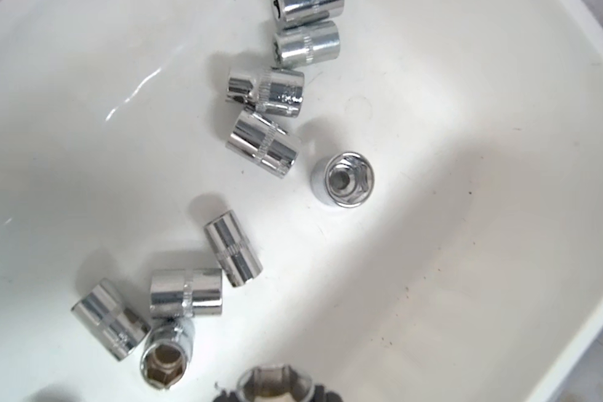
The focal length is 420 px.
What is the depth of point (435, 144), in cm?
17.3
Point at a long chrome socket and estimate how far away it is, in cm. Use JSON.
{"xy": [257, 139], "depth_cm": 15.2}
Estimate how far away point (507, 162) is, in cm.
16.4
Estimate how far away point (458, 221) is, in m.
0.172
